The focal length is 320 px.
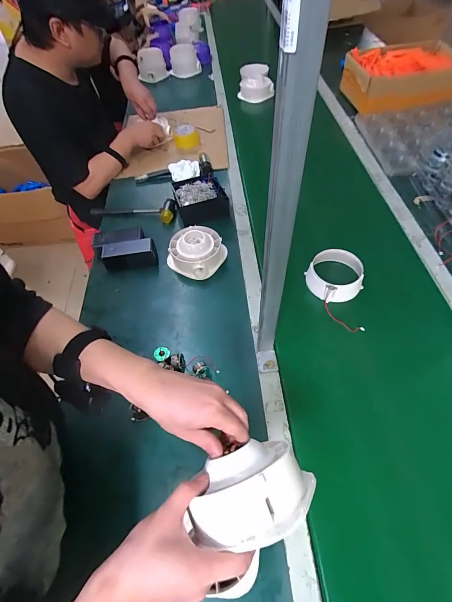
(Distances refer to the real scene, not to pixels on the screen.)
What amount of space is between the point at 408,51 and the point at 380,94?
15.6 centimetres

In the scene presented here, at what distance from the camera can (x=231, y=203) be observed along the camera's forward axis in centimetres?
95.3

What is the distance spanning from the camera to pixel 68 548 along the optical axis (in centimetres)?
47.8

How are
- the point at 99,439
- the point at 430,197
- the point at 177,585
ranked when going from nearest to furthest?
the point at 177,585 → the point at 99,439 → the point at 430,197

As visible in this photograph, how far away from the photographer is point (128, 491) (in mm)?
536

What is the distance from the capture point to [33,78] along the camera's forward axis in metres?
0.878

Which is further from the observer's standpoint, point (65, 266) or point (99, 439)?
point (65, 266)

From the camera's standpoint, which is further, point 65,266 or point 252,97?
point 65,266

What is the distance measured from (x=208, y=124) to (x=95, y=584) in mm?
1276

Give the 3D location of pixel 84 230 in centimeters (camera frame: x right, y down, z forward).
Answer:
(-59.6, -29.9, 133.1)

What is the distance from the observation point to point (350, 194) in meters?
1.005

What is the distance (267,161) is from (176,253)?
105.6 centimetres

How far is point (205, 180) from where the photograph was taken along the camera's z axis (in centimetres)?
90.9

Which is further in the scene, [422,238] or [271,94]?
[271,94]

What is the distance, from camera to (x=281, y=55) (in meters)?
0.247

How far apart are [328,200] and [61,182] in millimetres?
914

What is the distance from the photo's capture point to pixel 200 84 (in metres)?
1.454

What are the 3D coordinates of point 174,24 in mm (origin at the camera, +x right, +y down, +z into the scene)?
(-278, -1487, 1698)

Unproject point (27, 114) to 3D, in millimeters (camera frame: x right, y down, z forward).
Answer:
(-574, -540, 913)

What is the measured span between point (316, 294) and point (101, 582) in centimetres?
62.9

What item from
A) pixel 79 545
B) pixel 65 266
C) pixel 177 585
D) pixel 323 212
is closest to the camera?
pixel 177 585

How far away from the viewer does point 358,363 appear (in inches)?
29.39

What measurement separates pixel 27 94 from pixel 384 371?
118.8 centimetres
